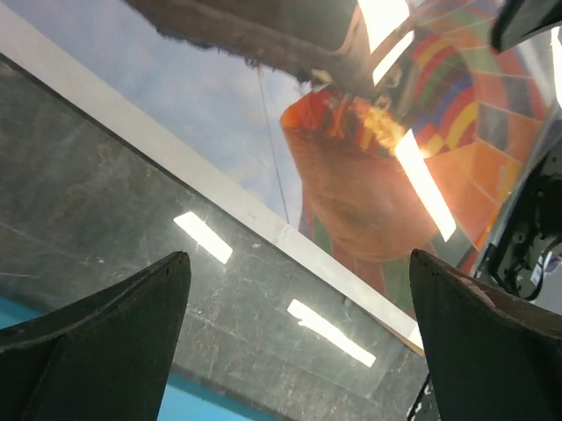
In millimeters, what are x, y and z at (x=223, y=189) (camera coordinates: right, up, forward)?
(-31, 12, 210)

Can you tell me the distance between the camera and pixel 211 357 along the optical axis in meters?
0.224

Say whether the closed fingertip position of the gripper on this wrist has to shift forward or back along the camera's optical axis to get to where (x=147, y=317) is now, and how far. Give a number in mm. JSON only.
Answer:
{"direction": "back", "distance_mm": 40}

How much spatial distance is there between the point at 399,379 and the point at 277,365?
0.132 m

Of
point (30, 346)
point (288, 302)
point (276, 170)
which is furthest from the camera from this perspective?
point (288, 302)

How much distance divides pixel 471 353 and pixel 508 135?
0.328 meters

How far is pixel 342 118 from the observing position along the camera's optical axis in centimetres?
24.7

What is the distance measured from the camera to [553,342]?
62mm

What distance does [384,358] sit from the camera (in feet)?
0.995

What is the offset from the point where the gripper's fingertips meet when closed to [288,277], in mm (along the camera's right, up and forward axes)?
(-2, -24, 96)

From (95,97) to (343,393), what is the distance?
10.06 inches

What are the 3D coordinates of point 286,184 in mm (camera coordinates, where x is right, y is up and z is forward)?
(4, 16, 230)

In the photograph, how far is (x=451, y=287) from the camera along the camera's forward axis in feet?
0.340

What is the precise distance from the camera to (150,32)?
0.598ft

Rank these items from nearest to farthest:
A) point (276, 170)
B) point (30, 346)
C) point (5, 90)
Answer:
1. point (30, 346)
2. point (5, 90)
3. point (276, 170)

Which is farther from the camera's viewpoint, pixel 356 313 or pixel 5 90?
pixel 356 313

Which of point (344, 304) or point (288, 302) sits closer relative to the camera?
point (288, 302)

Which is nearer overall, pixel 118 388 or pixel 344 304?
pixel 118 388

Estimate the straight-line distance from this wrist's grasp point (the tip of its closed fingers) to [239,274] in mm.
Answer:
86

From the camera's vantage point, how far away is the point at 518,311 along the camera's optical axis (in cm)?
8.2

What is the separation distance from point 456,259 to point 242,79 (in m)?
0.243

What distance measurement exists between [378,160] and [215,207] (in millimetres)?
123

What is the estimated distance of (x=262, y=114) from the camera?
0.711ft

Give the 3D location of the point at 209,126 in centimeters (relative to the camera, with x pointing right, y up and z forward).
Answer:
(-3.7, 4.4, 20.2)

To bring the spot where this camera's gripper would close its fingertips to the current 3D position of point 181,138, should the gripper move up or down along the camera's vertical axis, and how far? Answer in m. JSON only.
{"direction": "up", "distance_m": 0.056}

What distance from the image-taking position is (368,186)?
10.42 inches

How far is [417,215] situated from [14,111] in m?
0.260
